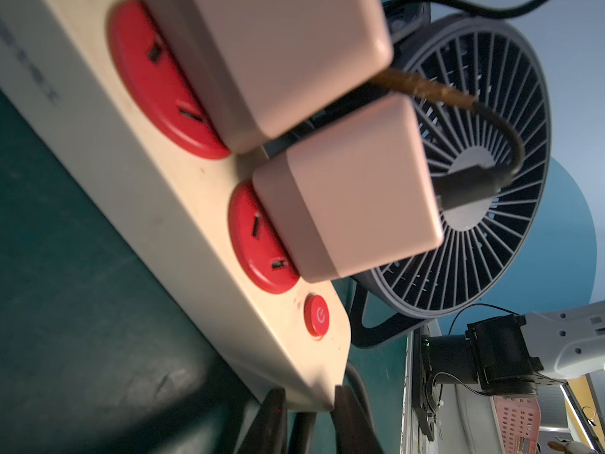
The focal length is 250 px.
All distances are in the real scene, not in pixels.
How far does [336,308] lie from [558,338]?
12.07 inches

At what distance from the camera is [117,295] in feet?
0.22

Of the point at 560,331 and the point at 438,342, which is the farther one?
the point at 438,342

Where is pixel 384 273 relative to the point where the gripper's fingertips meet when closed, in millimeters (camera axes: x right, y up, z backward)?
(33, 33, -20)

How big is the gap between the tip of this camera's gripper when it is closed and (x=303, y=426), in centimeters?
2.5

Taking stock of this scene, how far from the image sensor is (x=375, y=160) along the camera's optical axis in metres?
0.06

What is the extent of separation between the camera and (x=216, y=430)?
81 millimetres

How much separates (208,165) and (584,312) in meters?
0.38

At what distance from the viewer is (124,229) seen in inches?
2.71

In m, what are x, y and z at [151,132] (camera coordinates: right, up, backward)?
(-0.033, 0.019, -0.057)

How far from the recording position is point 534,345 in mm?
271

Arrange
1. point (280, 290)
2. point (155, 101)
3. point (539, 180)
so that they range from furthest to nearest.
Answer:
point (539, 180)
point (280, 290)
point (155, 101)

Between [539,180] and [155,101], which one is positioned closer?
[155,101]

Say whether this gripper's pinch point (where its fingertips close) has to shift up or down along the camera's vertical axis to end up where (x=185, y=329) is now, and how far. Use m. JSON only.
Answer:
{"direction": "up", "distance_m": 0.023}

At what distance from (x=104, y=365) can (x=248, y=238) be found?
0.04 meters

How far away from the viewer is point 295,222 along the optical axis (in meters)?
0.07

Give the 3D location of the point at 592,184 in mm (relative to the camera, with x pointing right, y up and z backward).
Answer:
(523, 73, -437)

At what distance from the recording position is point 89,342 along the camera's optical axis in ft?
0.20

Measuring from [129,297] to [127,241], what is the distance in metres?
0.01

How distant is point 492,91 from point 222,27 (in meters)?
0.12

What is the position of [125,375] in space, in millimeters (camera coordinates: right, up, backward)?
(-44, -35, -65)

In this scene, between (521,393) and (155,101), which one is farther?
(521,393)

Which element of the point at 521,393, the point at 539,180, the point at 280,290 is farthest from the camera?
the point at 521,393

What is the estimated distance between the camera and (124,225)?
0.223 feet

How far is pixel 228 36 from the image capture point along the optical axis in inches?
2.14

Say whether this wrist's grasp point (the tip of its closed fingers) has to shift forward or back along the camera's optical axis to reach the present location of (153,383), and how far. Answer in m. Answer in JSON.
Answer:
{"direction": "back", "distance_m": 0.024}

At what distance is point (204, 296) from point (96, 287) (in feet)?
0.08
